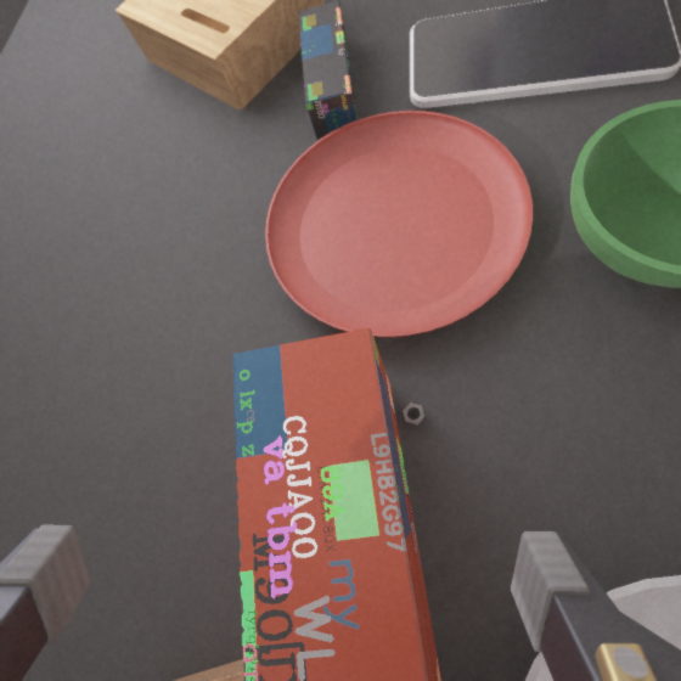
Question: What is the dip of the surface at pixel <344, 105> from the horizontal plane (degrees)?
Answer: 90 degrees

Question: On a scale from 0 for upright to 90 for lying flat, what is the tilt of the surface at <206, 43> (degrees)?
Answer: 90 degrees

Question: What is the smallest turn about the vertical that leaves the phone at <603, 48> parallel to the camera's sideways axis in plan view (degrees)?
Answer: 3 degrees

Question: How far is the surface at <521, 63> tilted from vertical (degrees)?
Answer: 90 degrees

